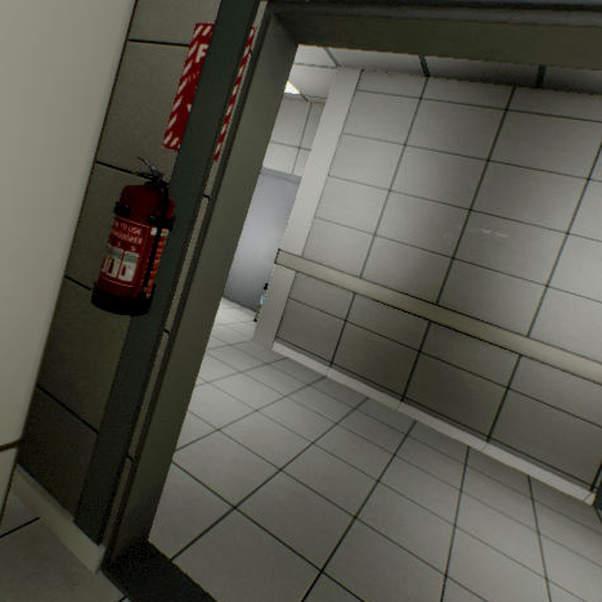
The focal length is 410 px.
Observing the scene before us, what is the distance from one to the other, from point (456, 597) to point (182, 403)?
1.64 m

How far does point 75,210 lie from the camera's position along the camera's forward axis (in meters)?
1.01

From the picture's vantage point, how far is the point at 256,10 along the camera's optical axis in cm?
126

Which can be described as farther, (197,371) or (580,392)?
(580,392)

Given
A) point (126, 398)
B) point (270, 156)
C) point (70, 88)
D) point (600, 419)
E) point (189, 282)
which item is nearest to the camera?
point (70, 88)

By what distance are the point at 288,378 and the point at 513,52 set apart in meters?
3.45

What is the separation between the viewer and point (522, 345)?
379 cm

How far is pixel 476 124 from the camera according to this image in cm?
392

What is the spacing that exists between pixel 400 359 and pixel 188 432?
94.1 inches

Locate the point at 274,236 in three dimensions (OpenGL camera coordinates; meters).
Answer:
(-0.41, 1.02, -6.27)

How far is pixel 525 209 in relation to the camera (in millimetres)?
3780

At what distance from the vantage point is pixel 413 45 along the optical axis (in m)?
1.20

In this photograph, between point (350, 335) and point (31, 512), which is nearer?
point (31, 512)

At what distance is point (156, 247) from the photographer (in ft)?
4.17

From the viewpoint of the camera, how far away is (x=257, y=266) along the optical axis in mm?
6402

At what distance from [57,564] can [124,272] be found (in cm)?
114

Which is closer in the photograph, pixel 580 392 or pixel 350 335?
pixel 580 392

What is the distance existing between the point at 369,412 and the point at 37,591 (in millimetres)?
2991

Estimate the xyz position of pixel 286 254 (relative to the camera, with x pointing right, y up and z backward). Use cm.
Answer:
(-18, 56, -475)

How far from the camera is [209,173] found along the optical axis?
52.9 inches

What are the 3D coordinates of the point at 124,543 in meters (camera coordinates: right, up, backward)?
(-0.68, -0.91, -1.62)

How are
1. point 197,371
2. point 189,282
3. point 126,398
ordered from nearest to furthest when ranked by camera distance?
point 189,282 → point 126,398 → point 197,371

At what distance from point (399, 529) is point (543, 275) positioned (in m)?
2.55
